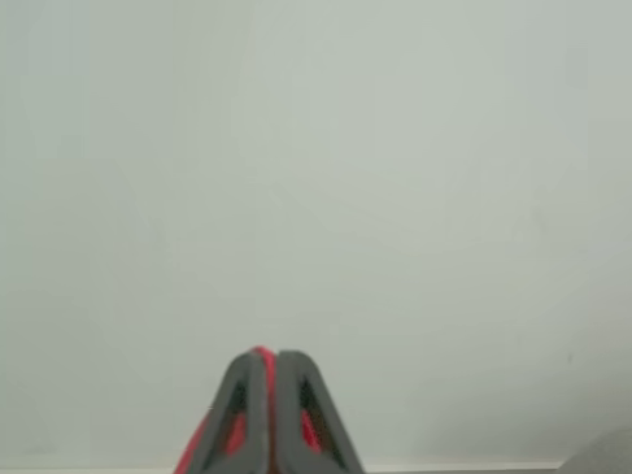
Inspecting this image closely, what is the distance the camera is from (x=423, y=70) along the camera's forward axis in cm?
65.3

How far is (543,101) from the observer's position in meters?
0.70

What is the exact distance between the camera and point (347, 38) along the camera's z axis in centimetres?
61.7

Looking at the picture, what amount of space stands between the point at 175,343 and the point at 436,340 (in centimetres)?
32.5

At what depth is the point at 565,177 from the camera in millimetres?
750

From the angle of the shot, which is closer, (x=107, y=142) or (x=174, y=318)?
(x=107, y=142)

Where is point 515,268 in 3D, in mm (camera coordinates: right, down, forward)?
(239, 40, 785)

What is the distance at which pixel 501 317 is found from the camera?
81.0 cm

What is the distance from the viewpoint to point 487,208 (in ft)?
2.42

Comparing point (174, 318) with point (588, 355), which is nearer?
point (174, 318)

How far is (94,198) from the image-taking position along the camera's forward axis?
0.60 m

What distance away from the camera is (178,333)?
27.00 inches

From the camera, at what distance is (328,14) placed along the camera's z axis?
1.988 feet

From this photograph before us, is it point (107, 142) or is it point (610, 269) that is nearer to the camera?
point (107, 142)

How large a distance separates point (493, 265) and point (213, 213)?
0.34 m

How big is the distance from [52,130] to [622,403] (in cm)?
86.1

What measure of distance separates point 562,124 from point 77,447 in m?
0.66

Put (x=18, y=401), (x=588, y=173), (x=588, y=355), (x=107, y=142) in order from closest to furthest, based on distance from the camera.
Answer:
(x=107, y=142)
(x=18, y=401)
(x=588, y=173)
(x=588, y=355)

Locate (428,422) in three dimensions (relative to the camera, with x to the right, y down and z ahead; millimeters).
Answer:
(154, 254, 853)

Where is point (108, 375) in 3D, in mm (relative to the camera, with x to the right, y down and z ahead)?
(-234, 156, 681)

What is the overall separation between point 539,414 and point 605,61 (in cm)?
47.9

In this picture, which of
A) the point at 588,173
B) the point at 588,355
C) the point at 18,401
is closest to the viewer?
the point at 18,401

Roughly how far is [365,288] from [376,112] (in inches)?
7.82
